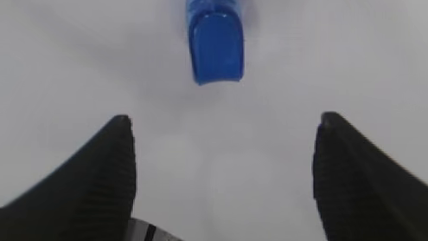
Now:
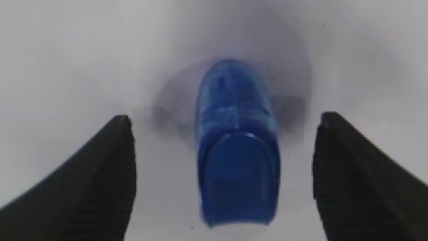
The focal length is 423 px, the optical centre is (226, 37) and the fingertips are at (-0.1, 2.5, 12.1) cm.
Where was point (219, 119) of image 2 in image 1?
[200, 7]
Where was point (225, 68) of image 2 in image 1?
out of view
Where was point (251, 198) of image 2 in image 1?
[226, 60]
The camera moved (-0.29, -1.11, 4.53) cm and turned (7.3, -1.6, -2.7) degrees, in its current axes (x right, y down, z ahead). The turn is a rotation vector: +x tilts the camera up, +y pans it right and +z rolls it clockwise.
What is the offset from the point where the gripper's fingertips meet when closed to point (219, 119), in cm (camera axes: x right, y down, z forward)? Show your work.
Same point in image 1: (200, 7)
Lens distortion: small
Without the rotation = (200, 7) rotated by (-7.3, 1.6, 2.7) degrees = (212, 60)
Shift in y = 60 − 119 = -59 px
Pixels from centre = 60 − 37 = 23 px
Depth = (focal length × move down − pixels from centre × move ahead) ÷ shift = (423 × (-1.11) − 23 × 4.53) ÷ (-59) = (-469.53 − 104.19) ÷ (-59) = -573.72 ÷ (-59) = 9.7 cm
Right of the camera = (x − centre x) × depth ÷ focal length = (219 − 226) × 9.7 ÷ 423 = -0.2 cm
Down from the camera = (y − centre y) × depth ÷ focal length = (119 − 37) × 9.7 ÷ 423 = 1.9 cm
From the fingertips = (right, down, depth) − fingertips = (-0.2, 1.9, 9.7) − (-0.1, 2.5, 12.1) = (-0.1, -0.6, -2.4) cm
Would closing now pinch that exact spot? maybe
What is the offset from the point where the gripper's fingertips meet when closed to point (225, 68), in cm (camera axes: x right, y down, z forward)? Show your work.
Same point in image 1: out of view, so can't triangulate
Depth ≈ 11.7 cm
Right of the camera = (x − centre x) × depth ÷ focal length = (225 − 226) × 11.7 ÷ 423 = 0.0 cm
Down from the camera = (y − centre y) × depth ÷ focal length = (68 − 37) × 11.7 ÷ 423 = 0.9 cm
From the fingertips = (right, down, depth) − fingertips = (0.0, 0.9, 11.7) − (-0.1, 2.5, 12.1) = (0.1, -1.6, -0.4) cm
Would closing now pinch that exact spot? maybe
